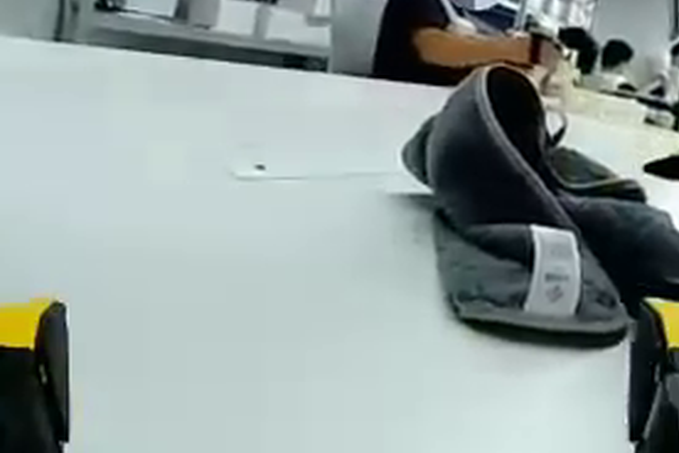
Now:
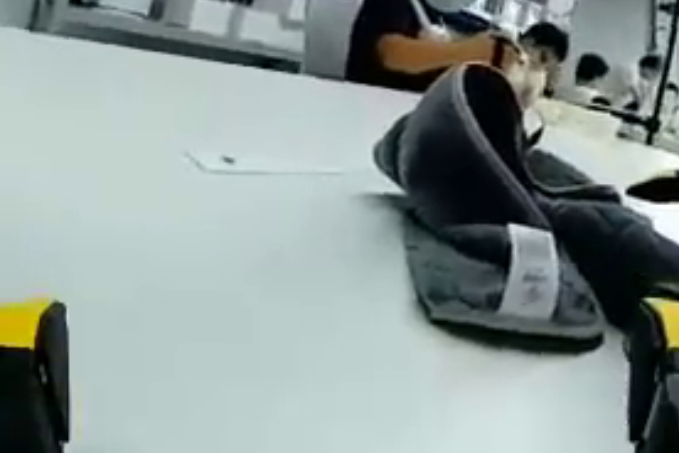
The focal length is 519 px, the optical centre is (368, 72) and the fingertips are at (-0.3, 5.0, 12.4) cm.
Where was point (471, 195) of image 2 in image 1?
[496, 196]
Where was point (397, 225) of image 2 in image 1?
[427, 224]
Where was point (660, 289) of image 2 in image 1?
[675, 286]
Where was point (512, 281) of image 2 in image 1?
[536, 280]
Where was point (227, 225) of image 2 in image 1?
[255, 233]
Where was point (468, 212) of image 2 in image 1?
[493, 213]
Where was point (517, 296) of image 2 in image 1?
[541, 295]
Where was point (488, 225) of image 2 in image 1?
[512, 225]
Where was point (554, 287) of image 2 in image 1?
[576, 286]
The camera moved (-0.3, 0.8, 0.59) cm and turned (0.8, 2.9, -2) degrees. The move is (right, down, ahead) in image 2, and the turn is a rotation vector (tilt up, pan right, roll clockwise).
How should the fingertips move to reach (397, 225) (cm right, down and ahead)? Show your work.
Same point in image 1: (427, 224)
Lens distortion: small
Without the rotation = (427, 224) rotated by (-0.8, -2.9, 2) degrees = (395, 233)
Shift in y = 233 − 225 = 8 px, too small to triangulate
Depth by eye ≈ 38.2 cm
Right of the camera ≈ 2.2 cm
Down from the camera ≈ 11.6 cm
From the fingertips = (right, down, depth) − fingertips = (2.2, 11.6, 38.2) − (-0.3, 5.0, 12.4) = (2.5, 6.6, 25.8) cm
Between the fingers? no
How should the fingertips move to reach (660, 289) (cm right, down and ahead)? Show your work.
Same point in image 1: (675, 286)
Lens distortion: too large to triangulate
Depth by eye ≈ 24.3 cm
Right of the camera ≈ 16.7 cm
Down from the camera ≈ 12.4 cm
From the fingertips = (right, down, depth) − fingertips = (16.7, 12.4, 24.3) − (-0.3, 5.0, 12.4) = (17.0, 7.4, 11.9) cm
Between the fingers? no
